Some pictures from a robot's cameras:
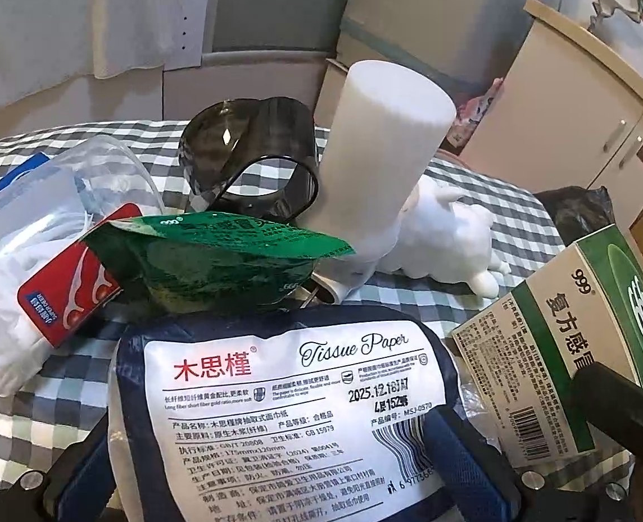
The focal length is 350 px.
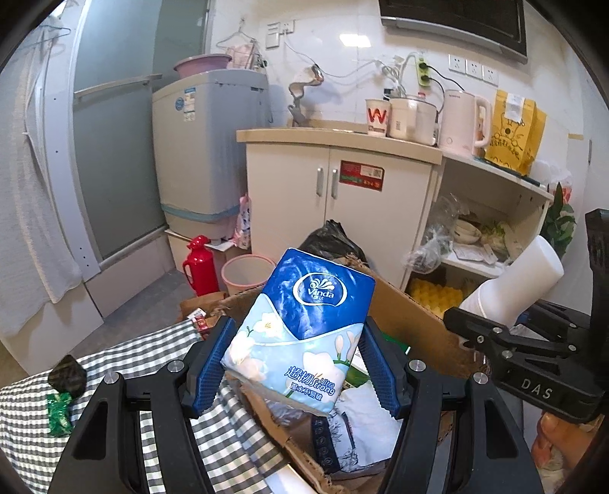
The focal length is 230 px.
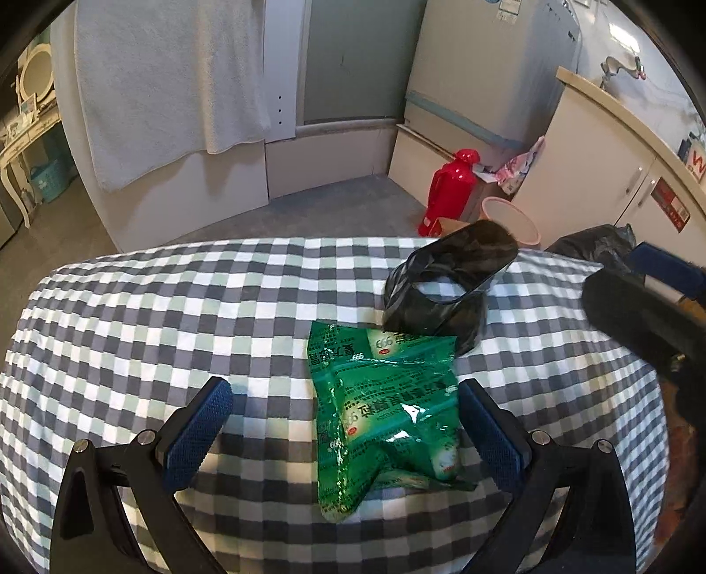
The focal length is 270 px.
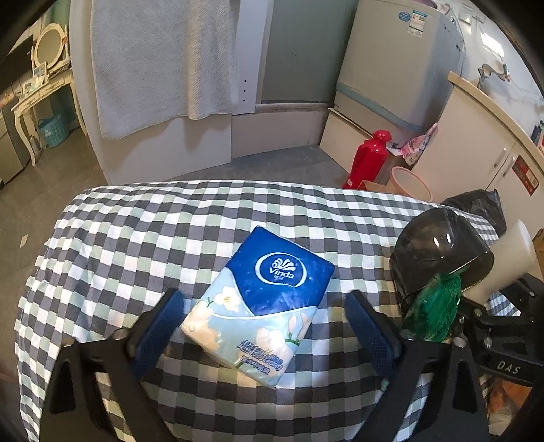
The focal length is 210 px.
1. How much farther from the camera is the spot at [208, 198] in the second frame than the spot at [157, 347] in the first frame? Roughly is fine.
839 mm.
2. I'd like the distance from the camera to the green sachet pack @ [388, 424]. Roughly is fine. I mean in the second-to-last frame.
Approximately 90 mm.
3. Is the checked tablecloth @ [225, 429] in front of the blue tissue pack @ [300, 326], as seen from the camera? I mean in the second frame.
No.
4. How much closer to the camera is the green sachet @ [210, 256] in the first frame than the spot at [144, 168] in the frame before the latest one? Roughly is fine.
471 mm.
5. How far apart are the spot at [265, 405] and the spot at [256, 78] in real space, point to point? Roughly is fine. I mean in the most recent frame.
Approximately 1009 mm.
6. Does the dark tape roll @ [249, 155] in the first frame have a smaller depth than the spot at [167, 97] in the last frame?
Yes.
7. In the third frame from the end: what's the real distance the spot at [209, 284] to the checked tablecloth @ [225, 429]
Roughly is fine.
Approximately 866 mm.
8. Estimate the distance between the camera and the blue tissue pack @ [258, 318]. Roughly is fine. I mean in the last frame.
Approximately 90 mm.
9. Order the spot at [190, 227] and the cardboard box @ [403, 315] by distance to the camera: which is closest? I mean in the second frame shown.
The cardboard box @ [403, 315].
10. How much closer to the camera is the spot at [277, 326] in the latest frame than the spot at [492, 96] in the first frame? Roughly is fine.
707 mm.
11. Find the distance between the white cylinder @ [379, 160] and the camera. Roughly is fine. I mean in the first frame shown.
Approximately 96 mm.
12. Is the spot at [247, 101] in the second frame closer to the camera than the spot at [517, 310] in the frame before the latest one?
No.
